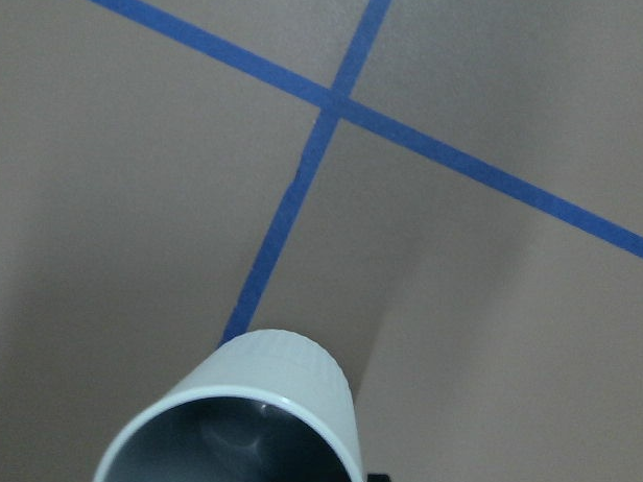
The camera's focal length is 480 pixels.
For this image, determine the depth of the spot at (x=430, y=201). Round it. 25 cm
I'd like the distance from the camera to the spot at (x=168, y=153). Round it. 24 cm
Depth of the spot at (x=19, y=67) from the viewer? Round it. 23 cm
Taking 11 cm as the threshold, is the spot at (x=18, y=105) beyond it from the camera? Yes
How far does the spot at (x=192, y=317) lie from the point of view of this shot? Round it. 24 cm
